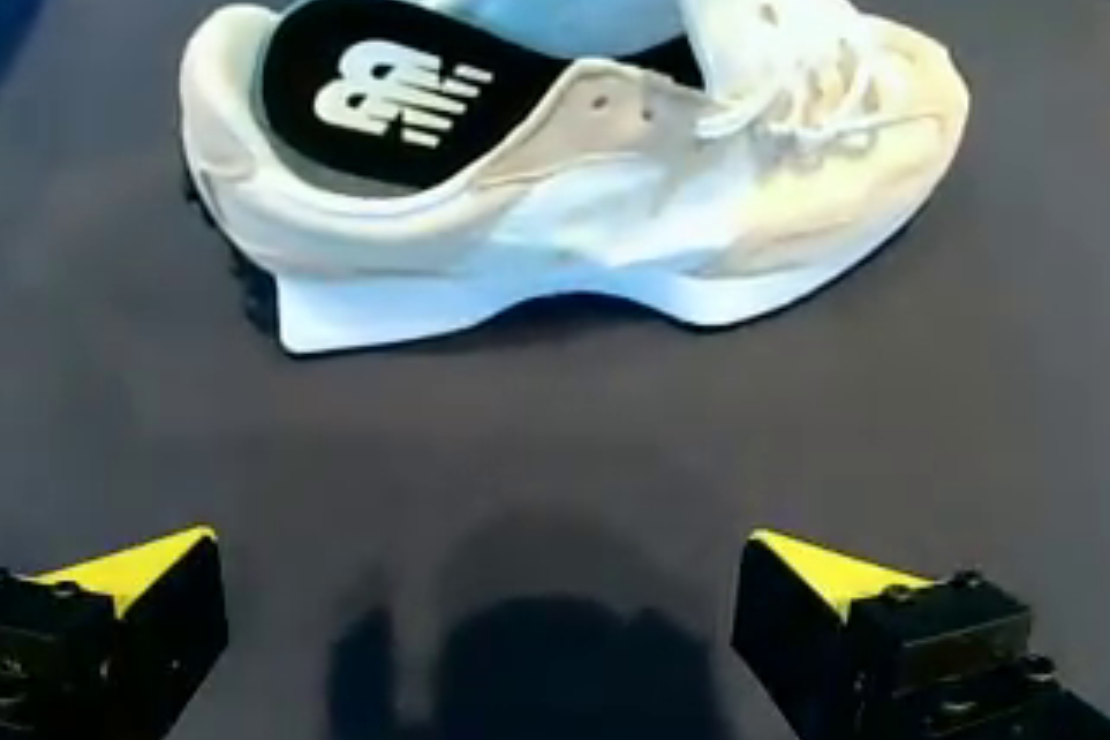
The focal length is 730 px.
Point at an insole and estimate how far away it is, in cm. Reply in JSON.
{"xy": [385, 88], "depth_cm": 22.1}
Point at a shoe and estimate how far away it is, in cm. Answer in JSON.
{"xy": [617, 105], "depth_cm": 17.8}
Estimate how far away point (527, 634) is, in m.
0.222
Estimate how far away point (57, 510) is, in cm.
24.9
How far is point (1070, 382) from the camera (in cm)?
23.4
